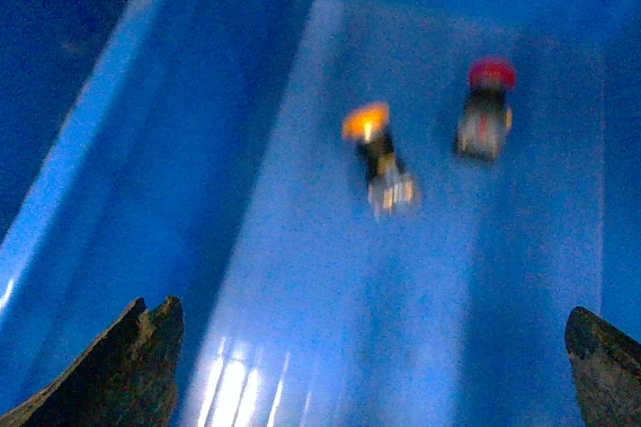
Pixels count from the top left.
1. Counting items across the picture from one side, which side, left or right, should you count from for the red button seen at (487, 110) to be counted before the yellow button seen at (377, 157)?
right
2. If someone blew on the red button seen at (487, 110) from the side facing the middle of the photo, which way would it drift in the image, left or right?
right
